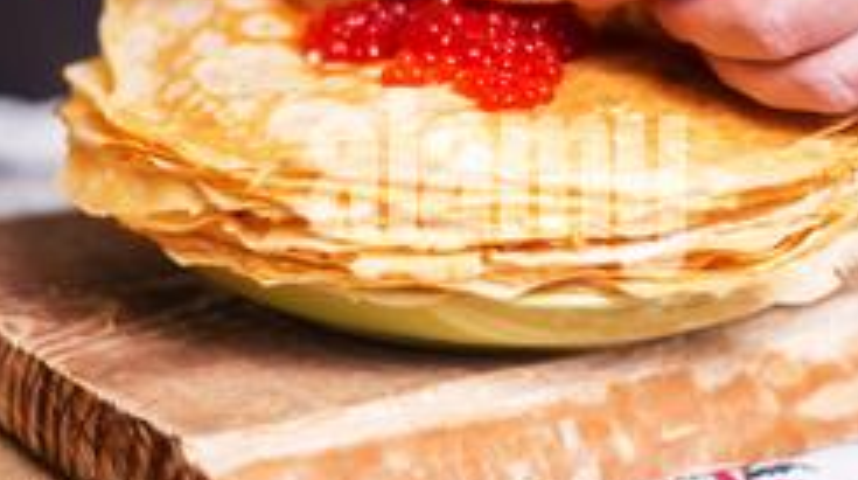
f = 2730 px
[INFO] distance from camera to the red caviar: 70.2 centimetres.
